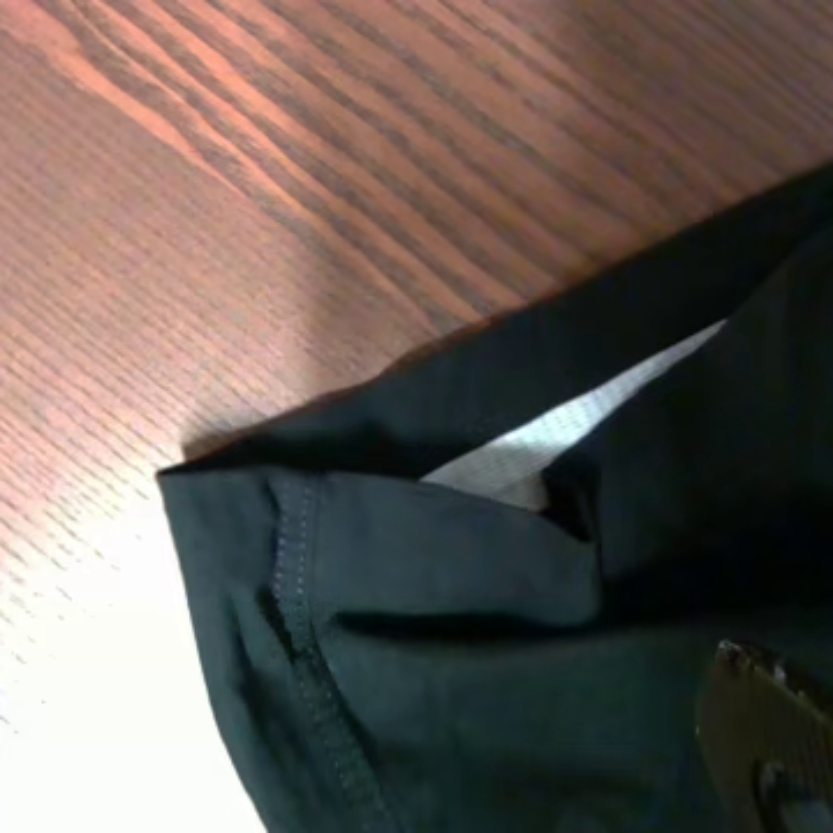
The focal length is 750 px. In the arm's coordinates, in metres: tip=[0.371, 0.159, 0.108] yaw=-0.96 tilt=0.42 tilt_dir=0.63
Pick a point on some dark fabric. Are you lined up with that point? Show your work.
Dark fabric: at (817, 505)
Spot straight below the gripper: (350, 524)
Offset right in the picture ≈ 0.129 m
Offset up in the picture ≈ 0.007 m
Picture right, in the arm's axes = (cos(yaw), sin(yaw)) = (cos(-0.96), sin(-0.96)) = (0.574, -0.819)
Picture up, in the arm's axes = (-sin(yaw), cos(yaw)) = (0.819, 0.574)
Move = offset right × picture right + offset up × picture up = 0.129 × (0.574, -0.819) + 0.007 × (0.819, 0.574) = (0.080, -0.102) m
New position = tip + move = (0.371, 0.159) + (0.080, -0.102) = (0.451, 0.057) m
Length of the move = √(0.080² + (-0.102)²) = 0.130 m
Lined up (within 0.02 m)? 0.130 ≥ 0.02, so no
